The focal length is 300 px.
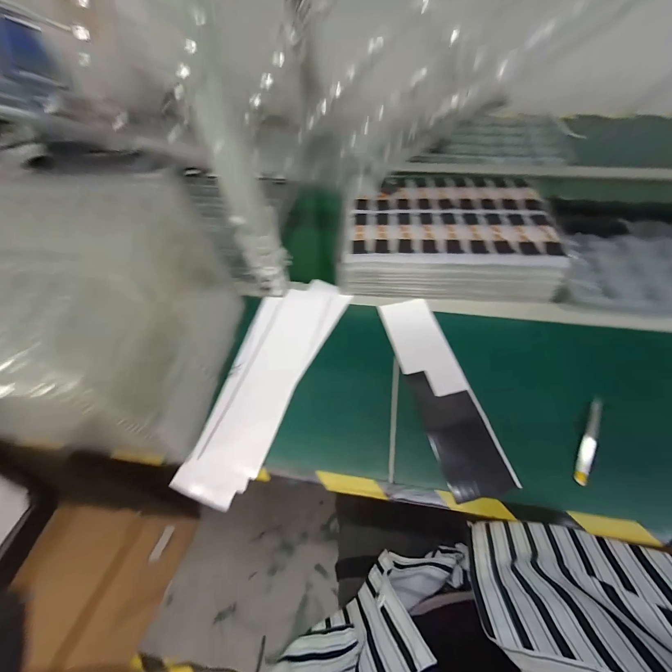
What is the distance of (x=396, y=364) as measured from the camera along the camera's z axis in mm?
477

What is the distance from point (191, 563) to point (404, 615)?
989 millimetres

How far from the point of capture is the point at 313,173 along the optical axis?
2.124ft

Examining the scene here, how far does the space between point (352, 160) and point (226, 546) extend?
115.0cm

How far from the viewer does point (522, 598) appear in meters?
0.241

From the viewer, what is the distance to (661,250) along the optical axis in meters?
0.581

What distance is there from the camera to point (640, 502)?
1.311 ft

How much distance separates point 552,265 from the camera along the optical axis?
48.6 cm

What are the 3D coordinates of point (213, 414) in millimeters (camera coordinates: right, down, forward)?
(-177, 114, 441)

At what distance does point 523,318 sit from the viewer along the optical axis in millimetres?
592

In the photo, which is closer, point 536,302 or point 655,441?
point 655,441

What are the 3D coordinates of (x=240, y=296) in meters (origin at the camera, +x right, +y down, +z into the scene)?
(-0.164, -0.069, 0.523)

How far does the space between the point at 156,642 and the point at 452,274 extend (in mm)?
1252

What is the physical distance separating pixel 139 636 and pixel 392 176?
1329 millimetres

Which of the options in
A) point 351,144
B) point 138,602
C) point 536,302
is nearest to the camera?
point 536,302

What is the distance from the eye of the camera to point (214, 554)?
0.956 metres

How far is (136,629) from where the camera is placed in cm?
80.4

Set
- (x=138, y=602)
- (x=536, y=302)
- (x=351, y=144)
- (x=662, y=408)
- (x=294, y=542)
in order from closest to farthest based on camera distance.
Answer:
(x=662, y=408) < (x=536, y=302) < (x=351, y=144) < (x=138, y=602) < (x=294, y=542)

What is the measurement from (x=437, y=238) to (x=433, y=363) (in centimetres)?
21.2

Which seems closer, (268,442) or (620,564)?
(620,564)

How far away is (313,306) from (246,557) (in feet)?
2.924

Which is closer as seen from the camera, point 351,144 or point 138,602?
point 351,144

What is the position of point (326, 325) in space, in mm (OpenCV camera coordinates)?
(-16, -18, 519)
